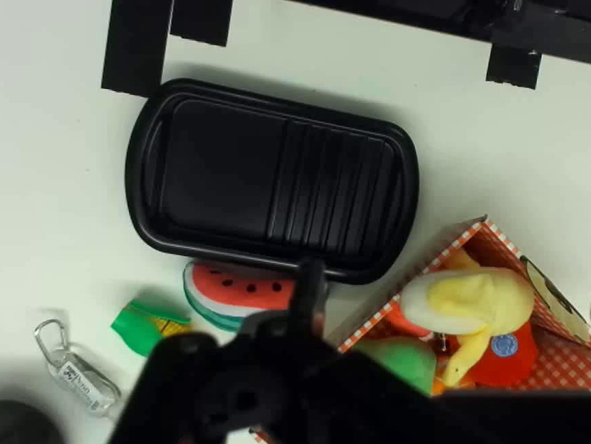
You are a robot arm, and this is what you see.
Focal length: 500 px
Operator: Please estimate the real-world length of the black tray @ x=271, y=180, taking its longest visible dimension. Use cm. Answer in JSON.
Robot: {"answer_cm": 25.8}
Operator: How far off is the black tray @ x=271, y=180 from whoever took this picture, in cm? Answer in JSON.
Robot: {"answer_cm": 46.3}
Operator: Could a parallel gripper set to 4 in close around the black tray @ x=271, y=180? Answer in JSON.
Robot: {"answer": false}
